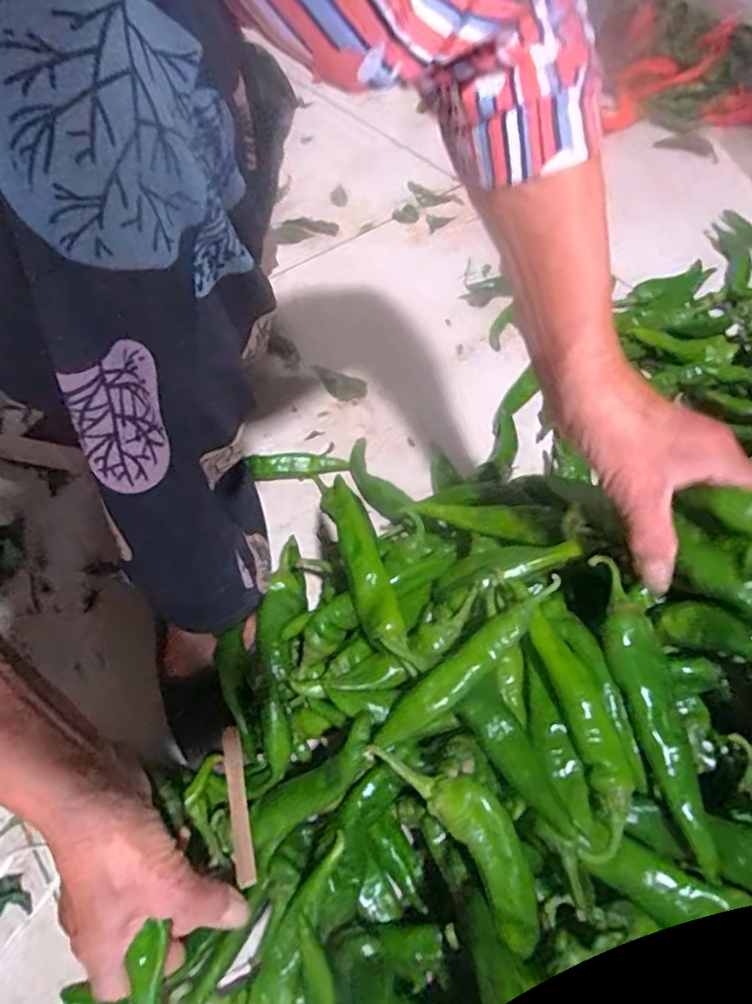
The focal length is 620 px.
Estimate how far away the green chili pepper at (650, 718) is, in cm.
34.3
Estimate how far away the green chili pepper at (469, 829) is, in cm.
30.6
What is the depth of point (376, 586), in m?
0.395
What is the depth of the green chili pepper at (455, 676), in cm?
34.8
